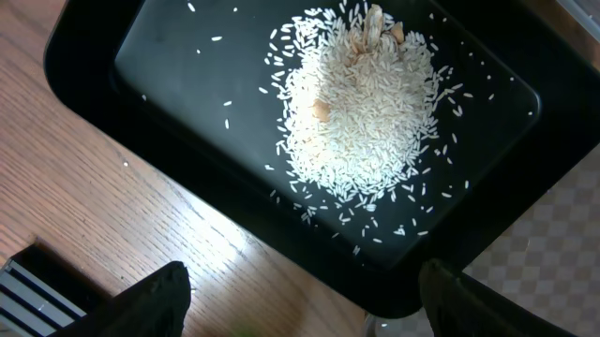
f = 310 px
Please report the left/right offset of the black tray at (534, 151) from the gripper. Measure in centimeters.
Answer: Should be 15.0 cm right.
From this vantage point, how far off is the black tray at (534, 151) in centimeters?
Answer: The black tray at (534, 151) sits about 19.3 cm away.
